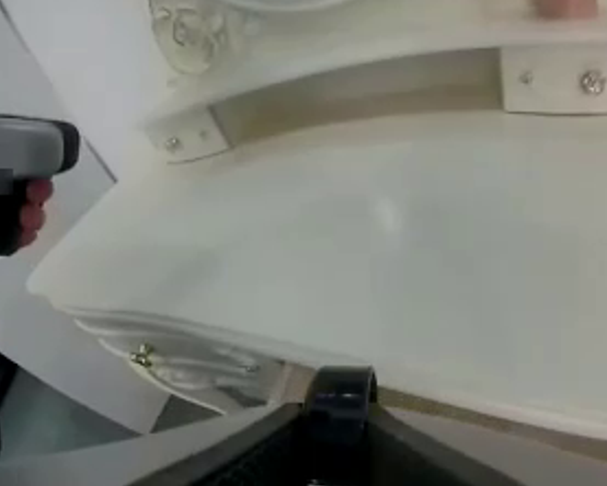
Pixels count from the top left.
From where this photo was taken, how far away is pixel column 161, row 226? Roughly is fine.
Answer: 16 inches
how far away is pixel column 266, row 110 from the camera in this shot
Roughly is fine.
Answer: 21 inches
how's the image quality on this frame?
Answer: Soft and a bit blurry
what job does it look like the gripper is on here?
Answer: It seems to be working at a white dressing table, though the exact task isn't clear.
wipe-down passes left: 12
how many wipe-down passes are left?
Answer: 12 passes
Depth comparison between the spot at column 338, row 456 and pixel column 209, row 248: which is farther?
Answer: Pixel column 209, row 248
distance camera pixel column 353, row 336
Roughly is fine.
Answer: 8 inches
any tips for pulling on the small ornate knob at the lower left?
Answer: Grip it gently and pull straight out so the knob and the white finish don't get damaged.
